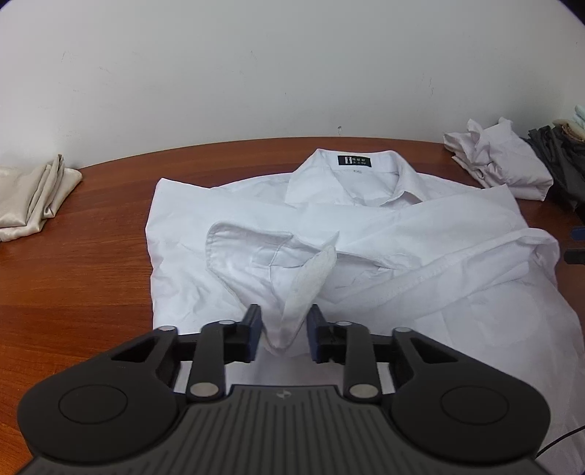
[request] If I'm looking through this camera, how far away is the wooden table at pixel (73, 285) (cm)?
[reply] Looks like 25.1 cm.
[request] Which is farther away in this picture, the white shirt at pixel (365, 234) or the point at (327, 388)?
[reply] The white shirt at pixel (365, 234) is further.
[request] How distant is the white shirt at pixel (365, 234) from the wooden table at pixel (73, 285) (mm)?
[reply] They're about 348 mm apart.
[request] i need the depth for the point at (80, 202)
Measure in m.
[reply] 0.362 m from the camera.
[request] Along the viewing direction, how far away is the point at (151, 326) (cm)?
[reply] Somewhere near 22.7 cm.
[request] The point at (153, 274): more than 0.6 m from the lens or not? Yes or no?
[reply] no
